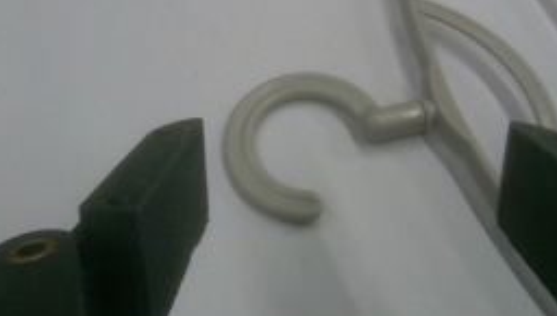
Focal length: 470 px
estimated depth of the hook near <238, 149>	18.5 cm
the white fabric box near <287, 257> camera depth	no white fabric box in view
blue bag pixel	no blue bag in view
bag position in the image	no bag visible
